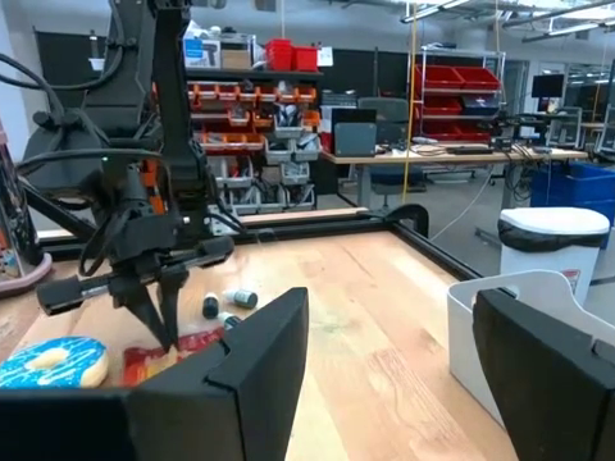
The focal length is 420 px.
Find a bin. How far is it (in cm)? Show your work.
Location: (550, 237)
Edges: (499, 226), (595, 260)
Apparent span = √((595 - 499)² + (260 - 226)²) = 102 px
True span ≈ 42.2 cm
Distance = focal length · true span / apparent span = 420 · 42.2 / 102 = 173.8 cm
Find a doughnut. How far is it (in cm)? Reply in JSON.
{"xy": [63, 363], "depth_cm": 35.2}
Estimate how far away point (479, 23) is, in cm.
479.2
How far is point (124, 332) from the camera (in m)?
0.450
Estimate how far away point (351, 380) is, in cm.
37.8
